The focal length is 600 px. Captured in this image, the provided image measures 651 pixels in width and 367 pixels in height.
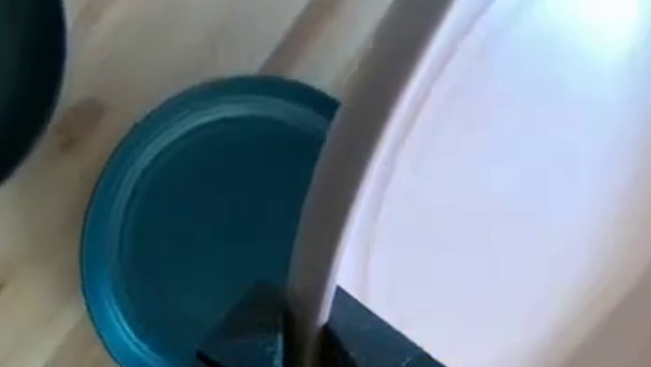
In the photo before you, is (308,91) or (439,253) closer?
(439,253)

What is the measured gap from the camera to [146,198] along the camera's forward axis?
0.321 meters

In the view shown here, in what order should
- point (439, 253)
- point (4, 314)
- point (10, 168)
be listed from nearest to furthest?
point (439, 253) < point (10, 168) < point (4, 314)

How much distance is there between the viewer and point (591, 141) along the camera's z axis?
0.529 feet

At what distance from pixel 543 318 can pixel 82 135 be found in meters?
0.246

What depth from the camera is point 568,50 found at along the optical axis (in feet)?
0.467

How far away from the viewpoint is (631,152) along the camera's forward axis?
174 mm

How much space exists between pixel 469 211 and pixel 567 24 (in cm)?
4.5

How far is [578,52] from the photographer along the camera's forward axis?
0.145 metres

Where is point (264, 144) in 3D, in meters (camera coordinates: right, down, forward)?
(-0.037, -0.023, 0.353)

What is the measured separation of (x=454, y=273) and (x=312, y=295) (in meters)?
0.068

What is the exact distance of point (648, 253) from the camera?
19.8 centimetres

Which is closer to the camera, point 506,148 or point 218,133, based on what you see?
point 506,148

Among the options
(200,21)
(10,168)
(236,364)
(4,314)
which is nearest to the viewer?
(236,364)

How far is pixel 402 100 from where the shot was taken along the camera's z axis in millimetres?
81

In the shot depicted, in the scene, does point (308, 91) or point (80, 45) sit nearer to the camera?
point (80, 45)

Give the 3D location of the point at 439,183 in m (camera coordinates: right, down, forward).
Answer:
(0.024, 0.000, 0.133)

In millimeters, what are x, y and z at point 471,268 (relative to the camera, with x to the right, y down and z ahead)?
(34, 21, 151)

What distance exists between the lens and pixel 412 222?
132mm

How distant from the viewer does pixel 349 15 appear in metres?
0.385

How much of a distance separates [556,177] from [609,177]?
0.077ft

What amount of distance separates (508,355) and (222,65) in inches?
9.38
